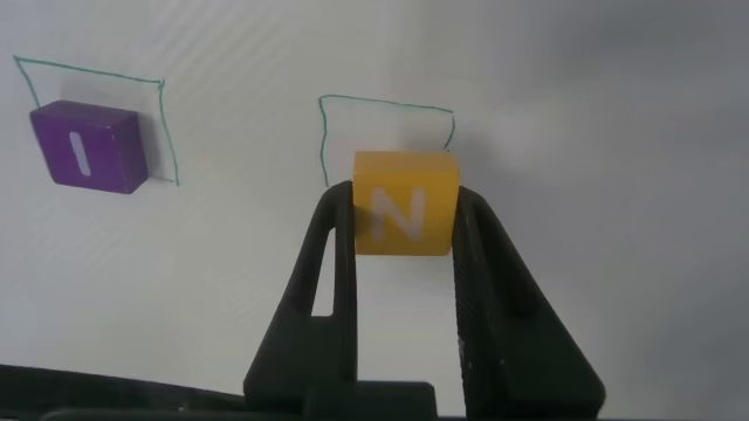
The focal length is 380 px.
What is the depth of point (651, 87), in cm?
13.0
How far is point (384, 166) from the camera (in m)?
0.109
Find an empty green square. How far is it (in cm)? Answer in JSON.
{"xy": [386, 111], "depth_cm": 14.0}
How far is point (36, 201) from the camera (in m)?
0.170
